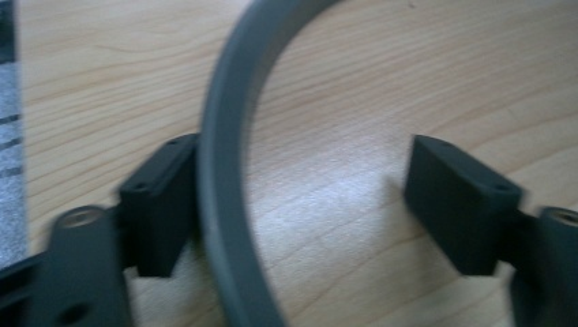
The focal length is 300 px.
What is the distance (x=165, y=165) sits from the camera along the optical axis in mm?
77

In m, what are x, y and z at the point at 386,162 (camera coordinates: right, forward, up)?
(0.037, 0.111, 0.000)

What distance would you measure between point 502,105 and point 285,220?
0.10 metres

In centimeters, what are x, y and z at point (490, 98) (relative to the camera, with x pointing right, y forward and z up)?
(8.6, 12.5, 2.8)

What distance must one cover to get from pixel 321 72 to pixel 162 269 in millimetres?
98

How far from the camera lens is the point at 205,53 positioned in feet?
0.43

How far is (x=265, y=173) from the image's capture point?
0.353 ft

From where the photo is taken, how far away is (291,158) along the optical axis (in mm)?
111

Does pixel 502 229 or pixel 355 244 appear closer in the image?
pixel 502 229

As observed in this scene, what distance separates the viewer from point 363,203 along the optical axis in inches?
4.08

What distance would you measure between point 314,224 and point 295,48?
0.08 meters

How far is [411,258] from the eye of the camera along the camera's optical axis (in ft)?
0.32

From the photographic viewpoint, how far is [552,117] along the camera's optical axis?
0.12 m

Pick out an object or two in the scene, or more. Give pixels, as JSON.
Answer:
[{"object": "grey ring", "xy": [225, 169]}]

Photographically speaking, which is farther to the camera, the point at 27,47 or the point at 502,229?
the point at 27,47

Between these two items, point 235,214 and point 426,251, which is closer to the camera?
point 235,214

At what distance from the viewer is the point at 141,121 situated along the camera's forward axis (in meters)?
0.12
